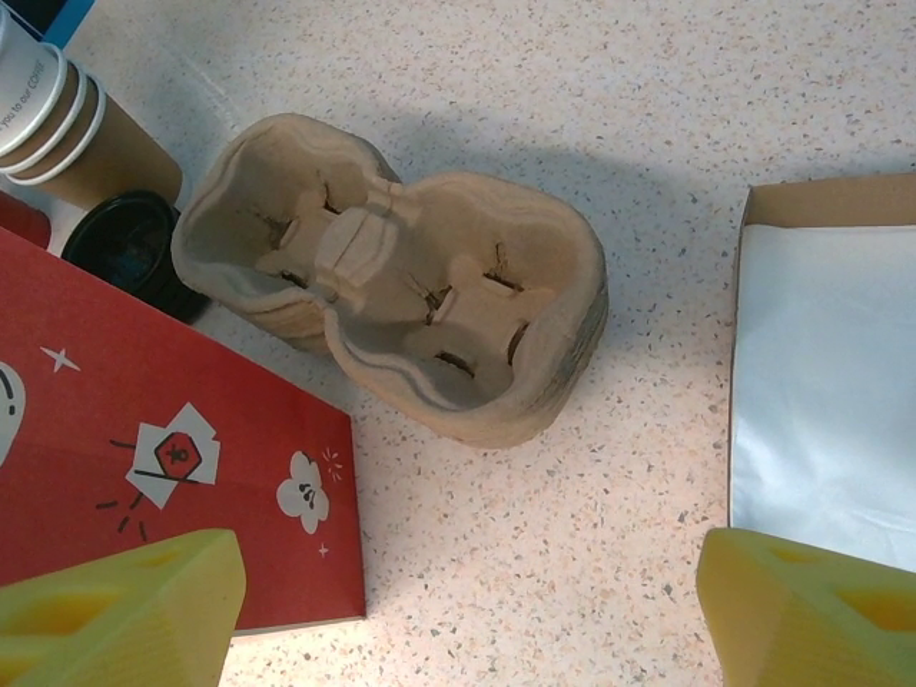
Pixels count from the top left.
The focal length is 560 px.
Q: Suppose the frame gets spun around a half turn. Would the coffee then be to the left or right of the carrier?
A: right
Q: If the gripper moves left in the camera's view, relative to the coffee is it heading toward it or away from it?
A: toward it
Q: When rendering a z-buffer whose values increase with distance from the camera, which has the larger value, the carrier or the coffee?
A: the coffee
